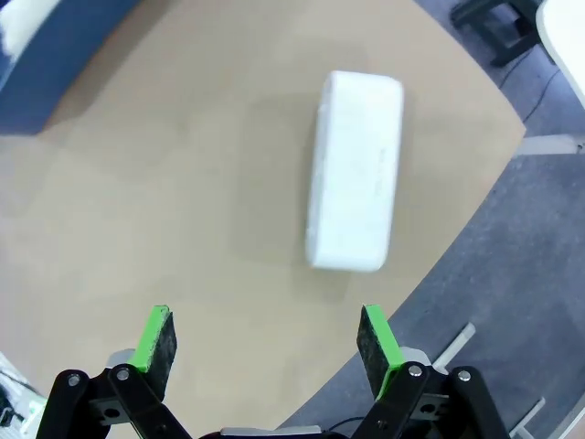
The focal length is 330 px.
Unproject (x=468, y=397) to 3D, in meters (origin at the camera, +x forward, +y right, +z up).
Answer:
(0.079, 0.053, -0.049)

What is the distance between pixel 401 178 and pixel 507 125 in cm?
10.5

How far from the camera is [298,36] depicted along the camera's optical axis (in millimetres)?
218

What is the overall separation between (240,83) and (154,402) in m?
0.22

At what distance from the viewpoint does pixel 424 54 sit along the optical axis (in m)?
0.22

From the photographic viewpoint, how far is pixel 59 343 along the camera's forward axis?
0.914ft

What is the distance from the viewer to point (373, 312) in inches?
5.15

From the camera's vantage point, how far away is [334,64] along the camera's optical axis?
0.728 ft

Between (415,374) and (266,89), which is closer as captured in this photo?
(415,374)

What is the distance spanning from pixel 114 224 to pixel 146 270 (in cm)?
4.8

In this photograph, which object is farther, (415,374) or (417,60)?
(417,60)

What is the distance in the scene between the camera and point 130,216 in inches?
10.06

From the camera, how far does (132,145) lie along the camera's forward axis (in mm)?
241

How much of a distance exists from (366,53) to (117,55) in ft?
0.65

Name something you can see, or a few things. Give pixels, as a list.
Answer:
- clock (357, 169)

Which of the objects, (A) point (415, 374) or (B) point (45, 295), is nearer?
(A) point (415, 374)

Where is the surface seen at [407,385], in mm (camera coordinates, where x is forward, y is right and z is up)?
(87, 35, -46)

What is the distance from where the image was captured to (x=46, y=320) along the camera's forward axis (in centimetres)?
27.3
